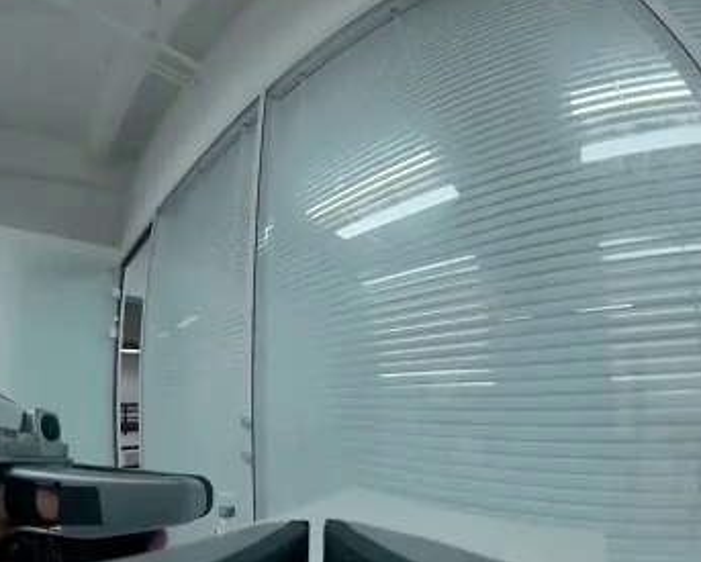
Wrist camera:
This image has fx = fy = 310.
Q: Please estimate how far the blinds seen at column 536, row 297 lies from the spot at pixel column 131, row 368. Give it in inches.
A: It comes to 93.9 inches.
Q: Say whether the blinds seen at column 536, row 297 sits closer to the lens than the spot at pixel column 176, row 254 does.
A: Yes
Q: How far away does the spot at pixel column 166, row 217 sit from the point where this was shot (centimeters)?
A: It's 164.1 centimeters away.
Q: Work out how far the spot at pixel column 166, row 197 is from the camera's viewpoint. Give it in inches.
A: It's about 65.0 inches away.
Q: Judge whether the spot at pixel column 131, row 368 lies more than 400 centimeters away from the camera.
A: No
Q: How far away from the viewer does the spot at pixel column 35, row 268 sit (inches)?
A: It's 64.8 inches away.
